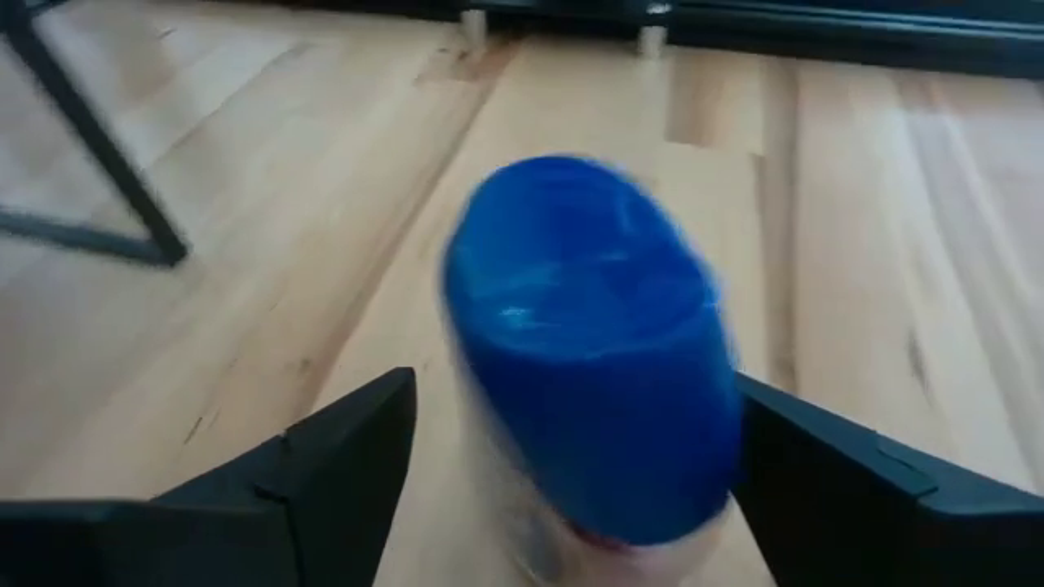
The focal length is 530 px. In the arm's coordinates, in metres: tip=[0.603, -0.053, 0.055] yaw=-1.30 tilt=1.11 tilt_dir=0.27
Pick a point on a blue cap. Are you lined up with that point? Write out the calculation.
Blue cap: at (581, 295)
Where the gripper would land if lowered vertically: (569, 386)
Gap right in the picture: about -0.002 m
Gap up in the picture: about -0.010 m, ignoring height (the point only appears above the landing spot because of the viewpoint)
Picture right, in the arm's axes = (cos(yaw), sin(yaw)) = (cos(-1.30), sin(-1.30)) = (0.267, -0.964)
Picture up, in the arm's axes = (-sin(yaw), cos(yaw)) = (0.964, 0.267)
Move = gap right * picture right + gap up * picture up = -0.002 * (0.267, -0.964) + (-0.010) * (0.964, 0.267) = (-0.010, -0.001) m
Goal = tip + move = (0.603, -0.053) + (-0.010, -0.001) = (0.593, -0.054) m
Distance to move = sqrt((-0.010)^2 + (-0.001)^2) = 0.010 m
Lined up (within 0.02 m)? 0.010 < 0.02, so yes
